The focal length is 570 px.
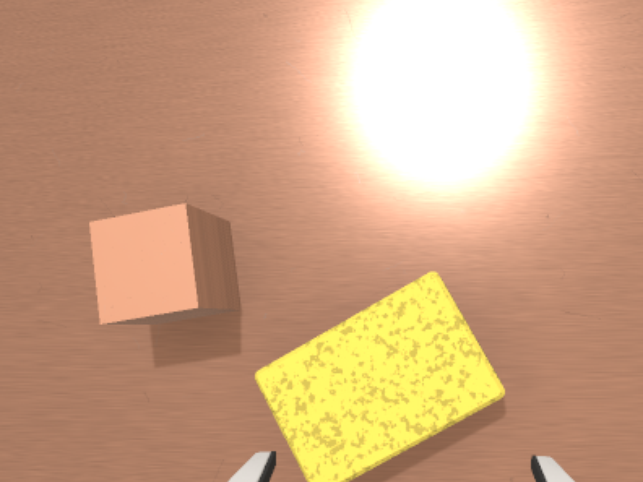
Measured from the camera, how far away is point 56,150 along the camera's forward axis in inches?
14.02

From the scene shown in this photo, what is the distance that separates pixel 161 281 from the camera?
27.2 cm

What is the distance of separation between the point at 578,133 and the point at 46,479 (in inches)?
13.45

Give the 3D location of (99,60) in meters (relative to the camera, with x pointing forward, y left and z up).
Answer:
(0.357, 0.126, 0.103)

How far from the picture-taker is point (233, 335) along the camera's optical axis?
31.2 centimetres

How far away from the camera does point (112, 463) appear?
32.0 cm

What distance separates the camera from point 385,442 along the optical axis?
0.256m

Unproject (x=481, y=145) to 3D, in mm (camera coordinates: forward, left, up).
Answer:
(291, -83, 49)

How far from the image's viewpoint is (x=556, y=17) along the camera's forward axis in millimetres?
290

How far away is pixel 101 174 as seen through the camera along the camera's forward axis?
1.135 ft

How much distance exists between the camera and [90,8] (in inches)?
14.30
